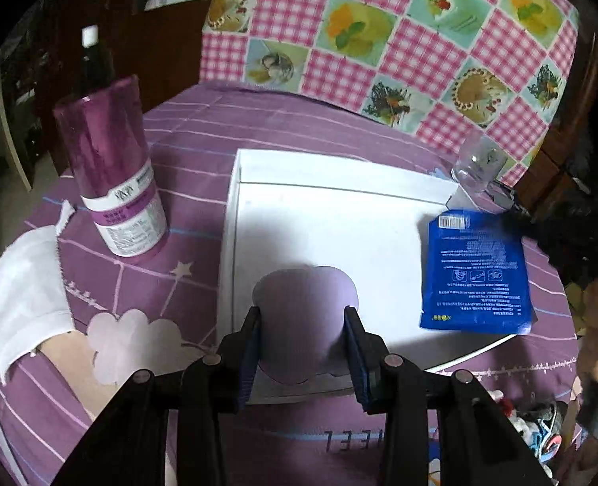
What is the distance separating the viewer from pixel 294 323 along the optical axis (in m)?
0.105

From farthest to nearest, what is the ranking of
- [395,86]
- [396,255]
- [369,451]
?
[395,86] > [396,255] > [369,451]

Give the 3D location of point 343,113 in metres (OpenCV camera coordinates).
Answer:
(0.085, -0.251, 0.416)

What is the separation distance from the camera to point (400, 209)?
247mm

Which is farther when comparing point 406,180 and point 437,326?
point 406,180

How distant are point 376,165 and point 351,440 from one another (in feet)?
0.774

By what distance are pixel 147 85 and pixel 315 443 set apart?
29.71 inches

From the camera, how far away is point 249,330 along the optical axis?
95 millimetres

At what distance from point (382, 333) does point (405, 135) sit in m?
0.415

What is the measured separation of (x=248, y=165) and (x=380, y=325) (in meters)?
0.177

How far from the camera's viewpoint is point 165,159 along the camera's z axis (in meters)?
0.245

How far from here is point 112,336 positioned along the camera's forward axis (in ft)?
0.389

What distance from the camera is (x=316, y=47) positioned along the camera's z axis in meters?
0.332

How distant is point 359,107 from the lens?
16.46 inches

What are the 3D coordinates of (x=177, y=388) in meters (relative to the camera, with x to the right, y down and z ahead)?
(-0.041, 0.048, 0.063)

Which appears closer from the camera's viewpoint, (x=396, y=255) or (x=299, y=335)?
(x=299, y=335)

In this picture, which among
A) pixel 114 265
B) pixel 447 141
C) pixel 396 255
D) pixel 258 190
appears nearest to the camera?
pixel 114 265

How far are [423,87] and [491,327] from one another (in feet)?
1.333

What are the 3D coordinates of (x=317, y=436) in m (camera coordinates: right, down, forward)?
(0.010, 0.112, 0.107)

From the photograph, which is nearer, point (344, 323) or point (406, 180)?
point (344, 323)

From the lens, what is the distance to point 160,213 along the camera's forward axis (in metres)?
0.159

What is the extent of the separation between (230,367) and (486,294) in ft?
0.613

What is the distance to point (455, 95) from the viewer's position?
0.314m
